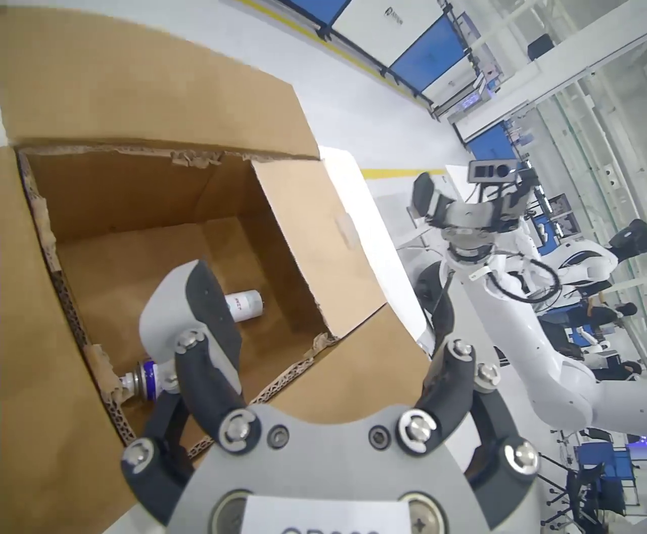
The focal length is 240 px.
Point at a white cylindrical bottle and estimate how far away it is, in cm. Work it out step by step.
Location: (245, 306)
Edges: (242, 291), (248, 319)
Apparent size = √((248 − 242)² + (319 − 291)²) = 29 px
True size ≈ 3.9 cm
Distance = focal length × true size / apparent size = 240 × 3.9 / 29 = 32.3 cm
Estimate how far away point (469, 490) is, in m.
0.05
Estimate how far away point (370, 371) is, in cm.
26.8
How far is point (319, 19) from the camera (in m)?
2.22
